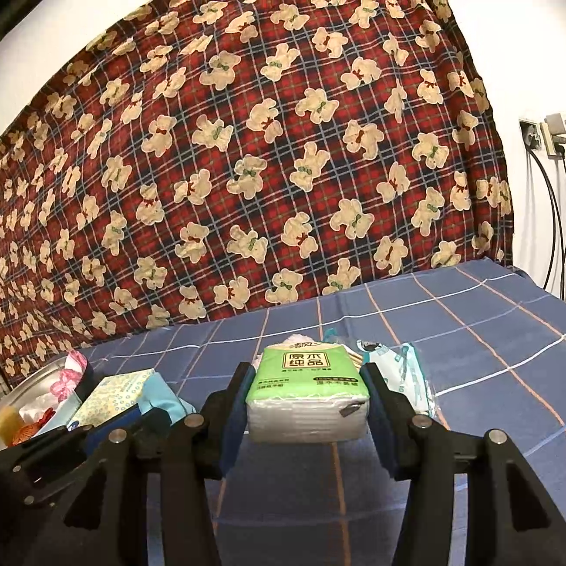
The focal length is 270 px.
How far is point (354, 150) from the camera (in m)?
0.39
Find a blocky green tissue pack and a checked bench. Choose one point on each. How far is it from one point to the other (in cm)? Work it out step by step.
Blocky green tissue pack: pixel (307, 392), depth ≈ 9.7 cm
Checked bench: pixel (499, 348), depth ≈ 22.3 cm
Offset in the image plane ≈ 20.2 cm
Depth offset = 22.3 - 9.7 = 12.6 cm
Distance = sqrt(offset in the image plane^2 + depth offset^2) = sqrt(20.2^2 + 12.6^2) = 23.8 cm
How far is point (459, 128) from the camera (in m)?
0.36
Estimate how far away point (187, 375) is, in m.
0.32
